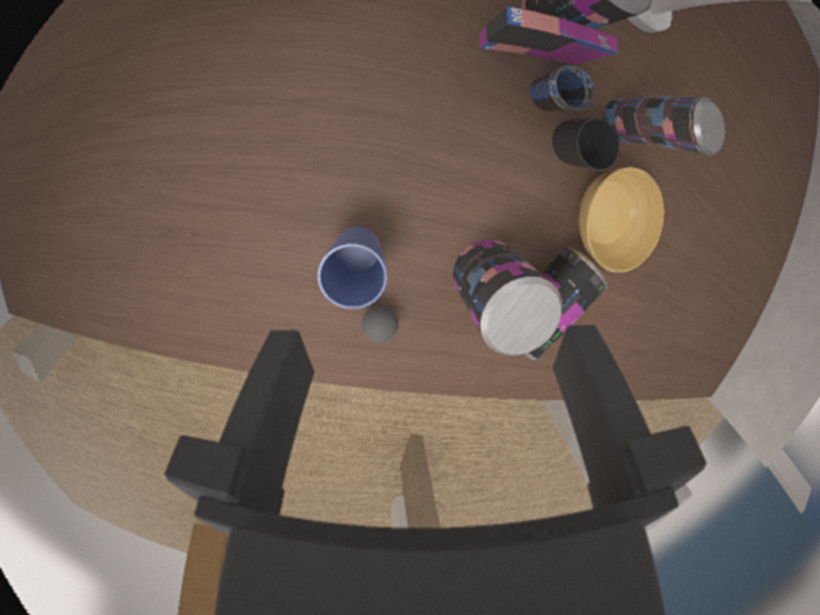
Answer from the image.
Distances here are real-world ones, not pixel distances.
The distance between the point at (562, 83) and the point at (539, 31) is 8.3 cm.
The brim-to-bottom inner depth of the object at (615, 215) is 4.0 cm.
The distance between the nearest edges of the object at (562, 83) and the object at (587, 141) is 1.1 cm.
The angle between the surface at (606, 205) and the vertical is 90°.
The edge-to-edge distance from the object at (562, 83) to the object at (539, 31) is 2.0 cm.
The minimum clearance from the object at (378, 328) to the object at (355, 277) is 3.5 cm.
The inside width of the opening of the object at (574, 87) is 3.9 cm.
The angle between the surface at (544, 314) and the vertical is 90°.
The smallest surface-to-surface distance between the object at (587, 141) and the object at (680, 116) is 2.4 cm.
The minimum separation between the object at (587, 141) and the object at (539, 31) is 6.6 cm.
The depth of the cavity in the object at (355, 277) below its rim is 7.0 cm.
